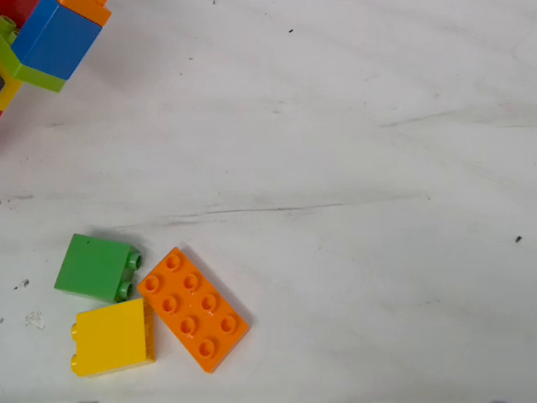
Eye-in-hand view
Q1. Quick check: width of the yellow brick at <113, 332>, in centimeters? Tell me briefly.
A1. Edge to edge, the yellow brick at <113, 332> spans 4.2 cm.

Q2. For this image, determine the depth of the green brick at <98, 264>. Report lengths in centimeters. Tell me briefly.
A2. Along the camera's viewing axis, the green brick at <98, 264> is 28.2 cm out.

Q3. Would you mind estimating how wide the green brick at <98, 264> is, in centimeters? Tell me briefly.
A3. The real-world width of the green brick at <98, 264> is close to 4.3 cm.

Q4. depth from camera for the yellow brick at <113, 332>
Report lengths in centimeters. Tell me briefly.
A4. The distance from the camera to the yellow brick at <113, 332> is 26.4 cm.

